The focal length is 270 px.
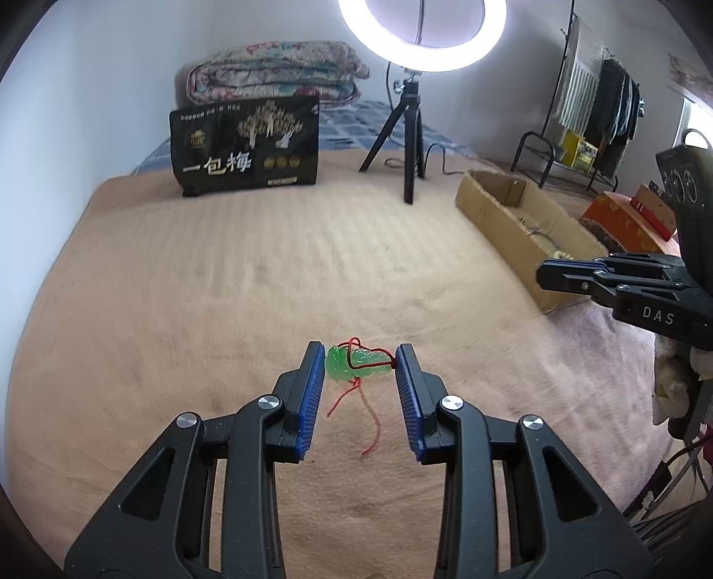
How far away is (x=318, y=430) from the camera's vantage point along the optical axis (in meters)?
0.17

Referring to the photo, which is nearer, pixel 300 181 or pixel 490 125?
pixel 300 181

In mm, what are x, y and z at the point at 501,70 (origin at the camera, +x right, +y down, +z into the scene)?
(1050, -1539, 1348)

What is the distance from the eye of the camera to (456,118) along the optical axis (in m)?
1.62

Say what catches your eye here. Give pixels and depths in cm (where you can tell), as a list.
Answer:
- black snack bag [245, 147]: 35.6 cm
- orange box [624, 222]
- tripod [410, 133]: 38.4 cm
- red cord [369, 414]
- green jade pendant [357, 360]: 11.8 cm

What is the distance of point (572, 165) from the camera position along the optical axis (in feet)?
5.09

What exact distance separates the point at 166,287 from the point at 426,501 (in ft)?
0.99

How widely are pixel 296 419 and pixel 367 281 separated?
0.706ft

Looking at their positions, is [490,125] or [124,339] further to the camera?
[490,125]

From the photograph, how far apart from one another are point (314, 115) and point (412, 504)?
1.527 feet

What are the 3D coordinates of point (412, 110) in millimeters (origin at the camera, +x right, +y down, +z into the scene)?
(87, -271, 368)

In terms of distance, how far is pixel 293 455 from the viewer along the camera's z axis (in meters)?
0.06

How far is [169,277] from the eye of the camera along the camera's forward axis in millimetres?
248

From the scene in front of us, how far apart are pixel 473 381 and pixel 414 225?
0.23 m

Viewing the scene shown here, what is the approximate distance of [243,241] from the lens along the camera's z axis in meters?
0.30

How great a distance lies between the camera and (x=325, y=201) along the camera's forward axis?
38.9cm

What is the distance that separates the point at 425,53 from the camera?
294mm

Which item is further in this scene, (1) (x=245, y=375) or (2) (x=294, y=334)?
(2) (x=294, y=334)
